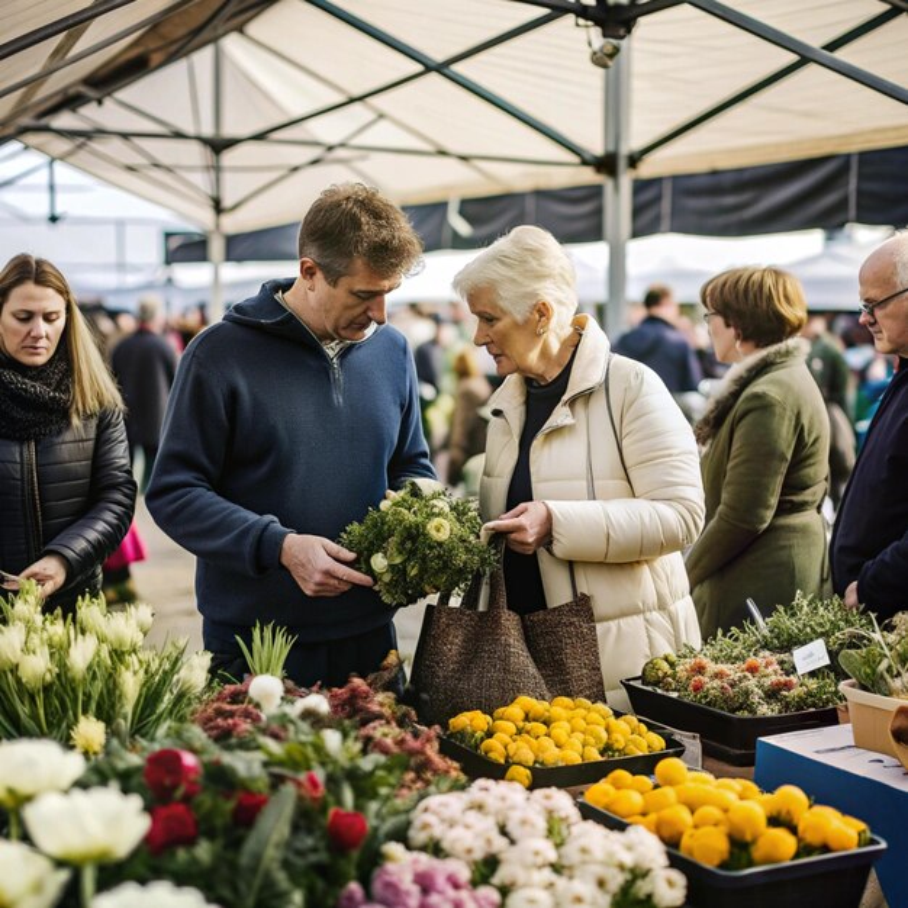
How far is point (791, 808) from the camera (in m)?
1.70
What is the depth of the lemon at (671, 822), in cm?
167.5
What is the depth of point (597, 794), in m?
1.83
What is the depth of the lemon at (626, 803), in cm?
175.9
